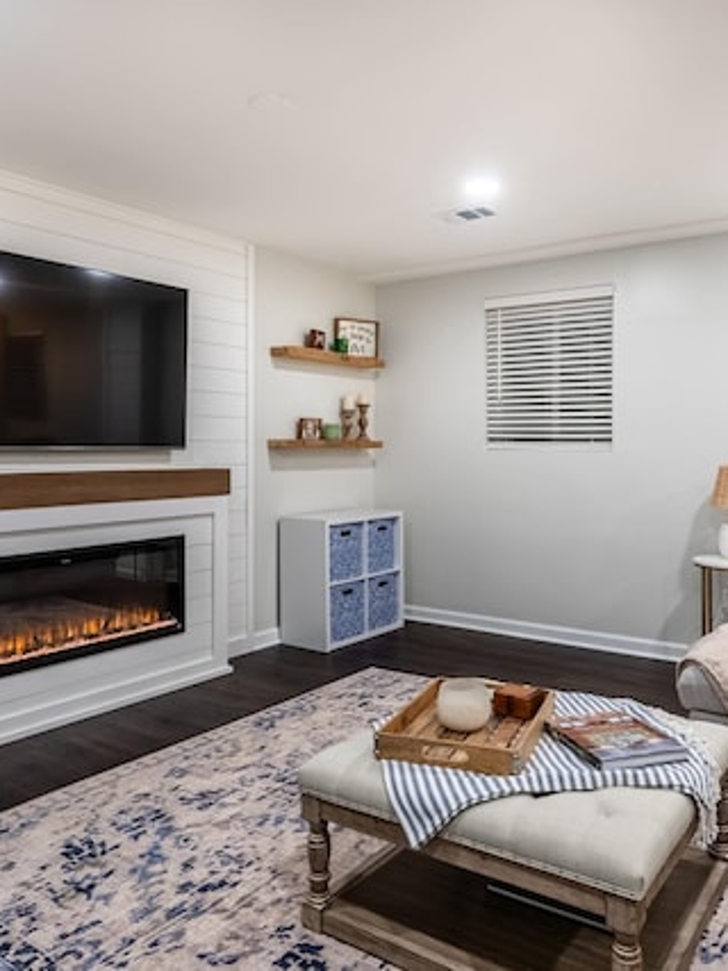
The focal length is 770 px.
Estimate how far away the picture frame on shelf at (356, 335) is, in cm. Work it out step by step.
Edges: (333, 337), (379, 337)
True size ≈ 33.0 cm
Apparent size = 379 - 333 = 46 px
Depth = focal length × true size / apparent size = 770 × 33.0 / 46 = 552.4 cm
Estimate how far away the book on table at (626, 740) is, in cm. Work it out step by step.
Edges: (547, 724), (688, 756)
True size ≈ 38.1 cm
Apparent size = √((688 - 547)² + (756 - 724)²) = 145 px
Depth = focal length × true size / apparent size = 770 × 38.1 / 145 = 202.3 cm
